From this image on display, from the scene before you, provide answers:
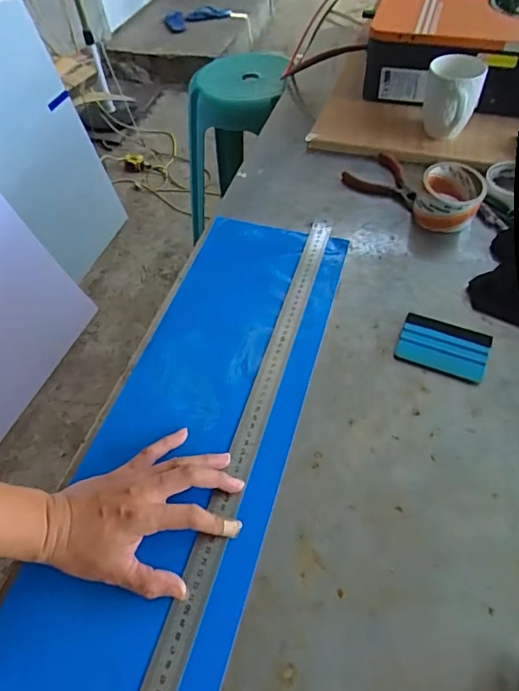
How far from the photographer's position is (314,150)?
810 mm

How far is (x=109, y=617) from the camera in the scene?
410mm

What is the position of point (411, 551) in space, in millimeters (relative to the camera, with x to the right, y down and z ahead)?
(134, 182, 427)

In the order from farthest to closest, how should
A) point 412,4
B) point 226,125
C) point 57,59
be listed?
1. point 57,59
2. point 226,125
3. point 412,4

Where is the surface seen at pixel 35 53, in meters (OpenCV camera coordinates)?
(-0.643, -0.836, 1.385)

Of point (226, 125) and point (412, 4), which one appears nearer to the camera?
point (412, 4)

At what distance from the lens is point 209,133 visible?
221.4 cm

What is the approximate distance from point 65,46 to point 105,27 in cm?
31.1

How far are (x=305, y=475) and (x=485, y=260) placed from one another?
380 mm

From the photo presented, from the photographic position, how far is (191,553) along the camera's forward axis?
1.432 ft

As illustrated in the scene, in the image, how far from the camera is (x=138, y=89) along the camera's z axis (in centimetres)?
249.3

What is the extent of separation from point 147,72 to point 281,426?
2536mm

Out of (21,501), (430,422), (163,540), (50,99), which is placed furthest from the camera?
(50,99)

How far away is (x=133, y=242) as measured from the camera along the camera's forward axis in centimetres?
182.5

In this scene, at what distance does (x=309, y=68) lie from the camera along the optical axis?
0.915 meters

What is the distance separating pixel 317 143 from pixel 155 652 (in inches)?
29.19

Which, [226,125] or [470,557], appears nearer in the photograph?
[470,557]

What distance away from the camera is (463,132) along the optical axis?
787mm

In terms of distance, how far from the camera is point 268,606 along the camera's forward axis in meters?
0.405

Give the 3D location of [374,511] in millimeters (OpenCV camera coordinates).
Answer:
(106, 154, 449)

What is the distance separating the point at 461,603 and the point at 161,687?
25.1 centimetres

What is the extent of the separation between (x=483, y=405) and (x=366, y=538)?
0.192 meters

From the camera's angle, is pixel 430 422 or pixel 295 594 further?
pixel 430 422
